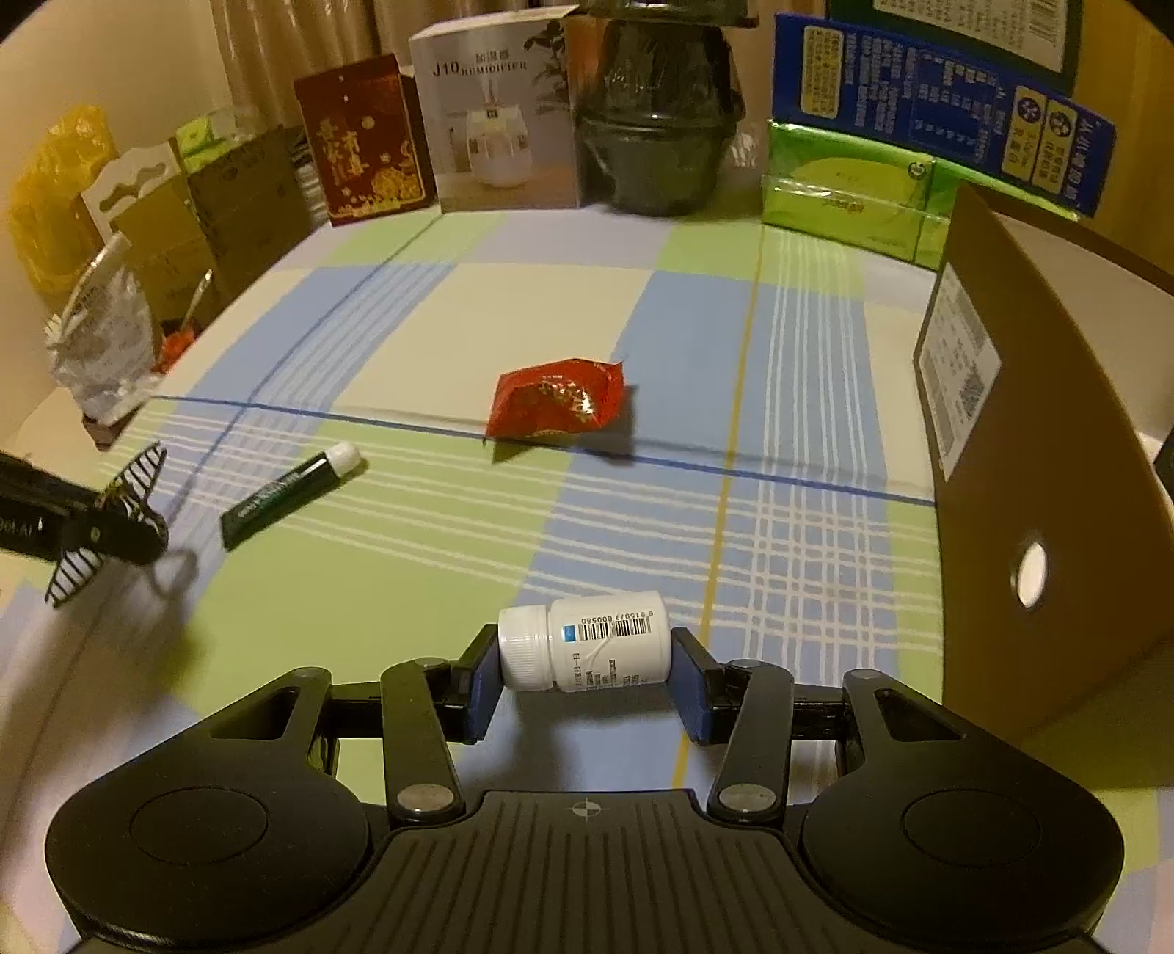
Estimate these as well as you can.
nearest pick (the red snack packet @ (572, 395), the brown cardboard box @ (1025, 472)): the brown cardboard box
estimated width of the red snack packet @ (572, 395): 33 mm
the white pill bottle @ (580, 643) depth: 130 mm
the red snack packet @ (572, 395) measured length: 59 mm
